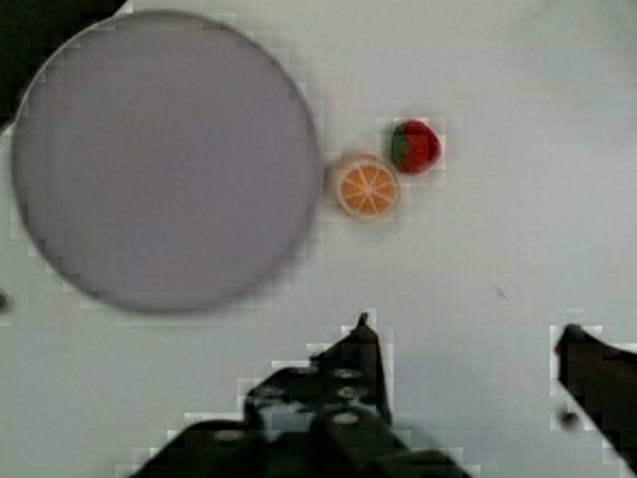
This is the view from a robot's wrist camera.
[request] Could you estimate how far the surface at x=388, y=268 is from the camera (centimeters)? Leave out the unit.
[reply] 54.2
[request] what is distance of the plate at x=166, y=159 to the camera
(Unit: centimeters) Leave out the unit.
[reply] 52.9
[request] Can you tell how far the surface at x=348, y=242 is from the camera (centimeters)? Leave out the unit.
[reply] 54.2
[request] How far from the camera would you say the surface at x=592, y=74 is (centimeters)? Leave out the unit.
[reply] 54.4
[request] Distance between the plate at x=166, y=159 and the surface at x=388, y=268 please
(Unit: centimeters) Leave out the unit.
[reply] 19.6
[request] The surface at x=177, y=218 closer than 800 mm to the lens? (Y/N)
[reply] Y
